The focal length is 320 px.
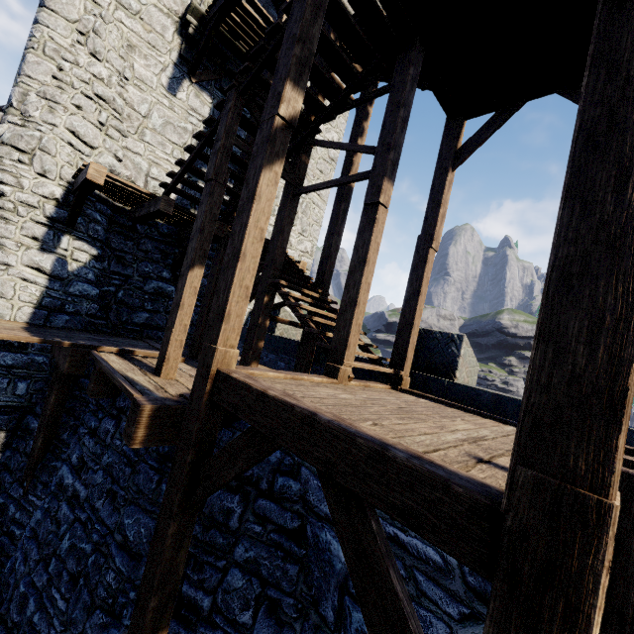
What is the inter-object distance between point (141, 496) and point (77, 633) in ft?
5.46

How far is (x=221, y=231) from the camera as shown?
797 cm

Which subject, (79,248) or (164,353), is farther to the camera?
(79,248)

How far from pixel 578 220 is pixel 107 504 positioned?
237 inches

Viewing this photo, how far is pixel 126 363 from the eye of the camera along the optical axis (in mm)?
5672

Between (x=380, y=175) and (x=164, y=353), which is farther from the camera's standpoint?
(x=164, y=353)

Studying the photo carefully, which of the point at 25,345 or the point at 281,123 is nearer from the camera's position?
the point at 281,123

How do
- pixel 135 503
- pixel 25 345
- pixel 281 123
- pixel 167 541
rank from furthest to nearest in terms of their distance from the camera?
pixel 25 345 > pixel 135 503 > pixel 281 123 > pixel 167 541

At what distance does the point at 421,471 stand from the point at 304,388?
1983mm

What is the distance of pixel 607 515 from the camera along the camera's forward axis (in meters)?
1.13

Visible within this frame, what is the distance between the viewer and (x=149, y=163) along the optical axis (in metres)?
8.93

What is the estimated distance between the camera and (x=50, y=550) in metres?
4.74

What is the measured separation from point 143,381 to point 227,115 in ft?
15.0

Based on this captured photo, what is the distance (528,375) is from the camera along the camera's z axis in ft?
4.54

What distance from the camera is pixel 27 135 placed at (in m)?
6.89

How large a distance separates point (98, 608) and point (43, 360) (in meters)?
5.34

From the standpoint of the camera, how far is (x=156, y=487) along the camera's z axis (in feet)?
13.7

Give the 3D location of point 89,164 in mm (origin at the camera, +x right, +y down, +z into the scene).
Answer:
(-4306, -2880, 6004)

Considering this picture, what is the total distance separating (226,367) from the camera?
130 inches

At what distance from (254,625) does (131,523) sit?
77.8 inches

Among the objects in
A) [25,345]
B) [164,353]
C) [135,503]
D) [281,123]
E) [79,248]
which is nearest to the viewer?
[281,123]

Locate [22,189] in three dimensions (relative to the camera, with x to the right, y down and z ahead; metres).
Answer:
(-6.38, -2.75, 6.86)

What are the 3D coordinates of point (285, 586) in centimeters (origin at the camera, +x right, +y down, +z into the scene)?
(-33, 285, 335)
